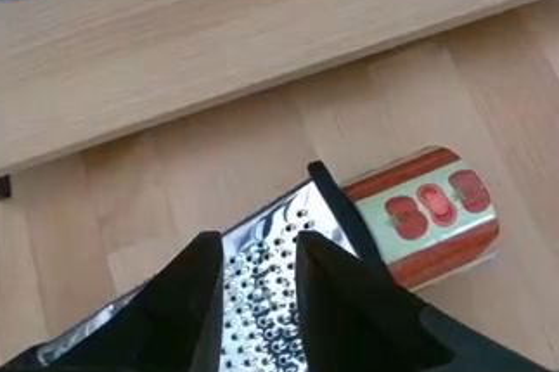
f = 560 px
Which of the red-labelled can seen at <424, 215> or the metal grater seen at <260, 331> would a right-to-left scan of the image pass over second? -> the metal grater
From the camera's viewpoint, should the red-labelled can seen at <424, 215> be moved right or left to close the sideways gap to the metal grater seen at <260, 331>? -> left
